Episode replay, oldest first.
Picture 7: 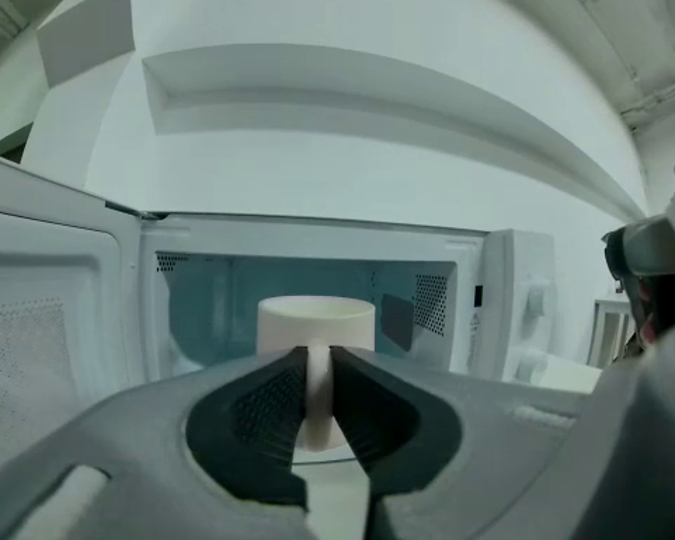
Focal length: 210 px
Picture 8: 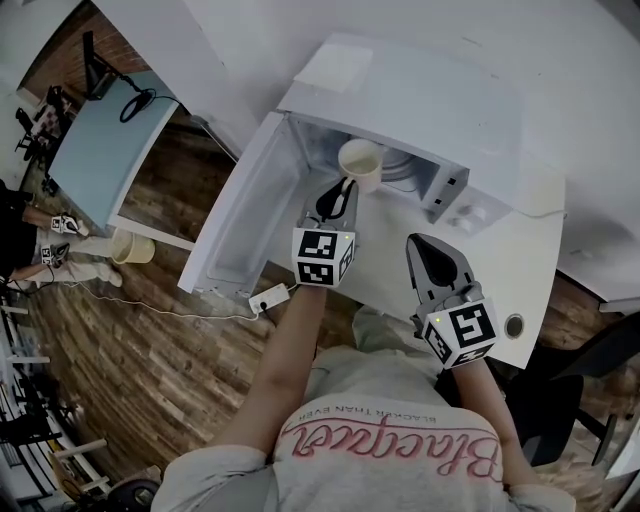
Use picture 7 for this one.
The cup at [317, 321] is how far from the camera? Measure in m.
0.119
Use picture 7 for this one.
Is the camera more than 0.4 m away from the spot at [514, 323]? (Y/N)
N
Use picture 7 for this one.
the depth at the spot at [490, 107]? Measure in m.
0.484
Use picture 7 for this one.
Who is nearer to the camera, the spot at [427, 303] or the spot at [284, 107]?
spot at [427, 303]
